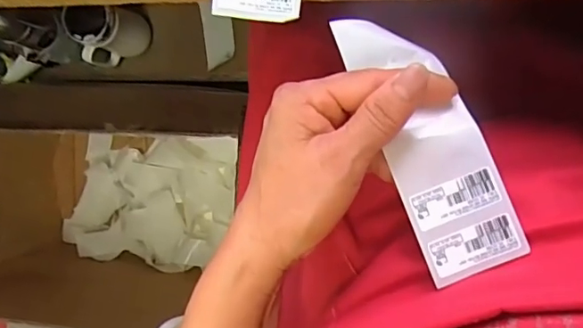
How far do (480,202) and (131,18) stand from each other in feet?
2.553

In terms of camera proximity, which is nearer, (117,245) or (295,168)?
(295,168)

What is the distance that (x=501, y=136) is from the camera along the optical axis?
0.351 meters

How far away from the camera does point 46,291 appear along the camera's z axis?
105.6 centimetres

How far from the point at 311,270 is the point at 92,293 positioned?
91.1 cm

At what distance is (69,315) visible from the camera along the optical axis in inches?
42.96

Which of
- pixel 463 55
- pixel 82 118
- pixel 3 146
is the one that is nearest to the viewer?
pixel 463 55

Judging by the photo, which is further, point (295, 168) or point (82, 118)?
point (82, 118)

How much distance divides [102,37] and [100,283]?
21.62 inches

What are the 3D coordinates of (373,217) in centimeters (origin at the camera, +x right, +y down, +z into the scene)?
(5.4, 3.6, 34.0)

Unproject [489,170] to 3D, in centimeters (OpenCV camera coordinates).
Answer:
(10.2, 0.3, 25.9)

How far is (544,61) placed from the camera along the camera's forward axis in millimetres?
385

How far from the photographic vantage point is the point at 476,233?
0.258 m

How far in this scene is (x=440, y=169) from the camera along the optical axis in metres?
0.263

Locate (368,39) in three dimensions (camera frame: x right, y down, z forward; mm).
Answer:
(42, -68, 284)

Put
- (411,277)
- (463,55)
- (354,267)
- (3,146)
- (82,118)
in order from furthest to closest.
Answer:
(82,118), (3,146), (463,55), (354,267), (411,277)

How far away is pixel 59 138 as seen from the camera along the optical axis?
1133 millimetres

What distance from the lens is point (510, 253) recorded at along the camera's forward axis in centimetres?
25.4

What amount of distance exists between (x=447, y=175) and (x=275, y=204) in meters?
0.090

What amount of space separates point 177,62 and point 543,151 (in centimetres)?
75.6

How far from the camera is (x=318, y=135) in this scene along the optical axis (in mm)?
250

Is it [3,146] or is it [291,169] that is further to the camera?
[3,146]
